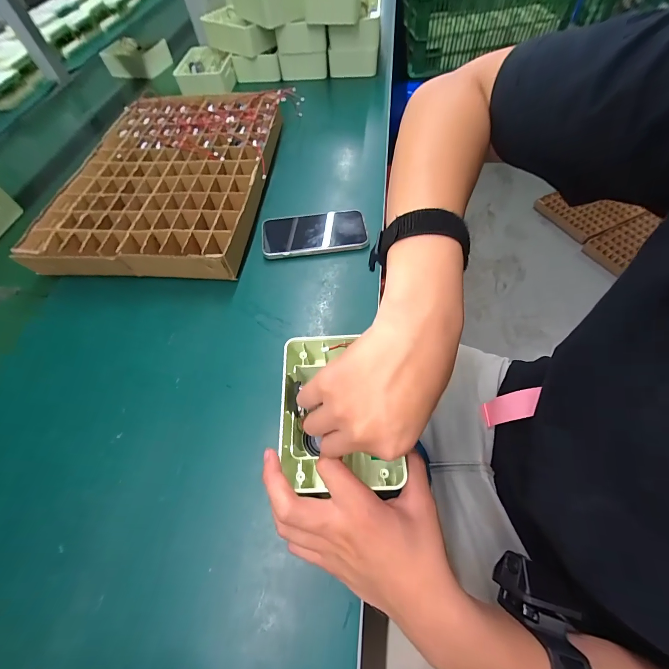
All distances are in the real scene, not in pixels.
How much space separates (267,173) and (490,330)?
98.9 centimetres

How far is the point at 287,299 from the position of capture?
41.1 cm

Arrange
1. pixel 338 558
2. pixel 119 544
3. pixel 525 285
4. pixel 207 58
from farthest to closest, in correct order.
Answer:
1. pixel 525 285
2. pixel 207 58
3. pixel 119 544
4. pixel 338 558

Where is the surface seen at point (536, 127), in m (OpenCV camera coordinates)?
(0.150, -0.154, 0.238)

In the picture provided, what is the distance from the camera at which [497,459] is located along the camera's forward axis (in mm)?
400

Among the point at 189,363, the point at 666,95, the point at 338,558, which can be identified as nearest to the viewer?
the point at 666,95

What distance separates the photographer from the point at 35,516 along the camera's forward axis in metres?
0.29

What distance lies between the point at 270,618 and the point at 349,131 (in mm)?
717

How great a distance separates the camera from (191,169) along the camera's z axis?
510 millimetres

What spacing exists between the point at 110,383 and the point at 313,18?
733 mm

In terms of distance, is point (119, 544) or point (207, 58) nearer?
point (119, 544)

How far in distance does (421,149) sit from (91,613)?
1.572ft

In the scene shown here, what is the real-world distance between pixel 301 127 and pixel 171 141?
21.9 cm

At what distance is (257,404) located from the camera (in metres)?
0.34

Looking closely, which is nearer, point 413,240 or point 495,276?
point 413,240

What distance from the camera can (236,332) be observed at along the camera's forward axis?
385 millimetres

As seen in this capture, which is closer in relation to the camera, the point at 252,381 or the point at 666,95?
the point at 666,95

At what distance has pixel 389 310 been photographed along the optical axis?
21.4 centimetres

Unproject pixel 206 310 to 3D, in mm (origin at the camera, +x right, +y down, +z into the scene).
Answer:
(-161, -30, 402)

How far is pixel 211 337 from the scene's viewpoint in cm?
38.2

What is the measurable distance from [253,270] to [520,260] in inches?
50.15

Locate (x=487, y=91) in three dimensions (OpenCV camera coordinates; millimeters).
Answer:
(120, -191, 251)

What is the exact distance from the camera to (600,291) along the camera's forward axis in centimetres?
125.0
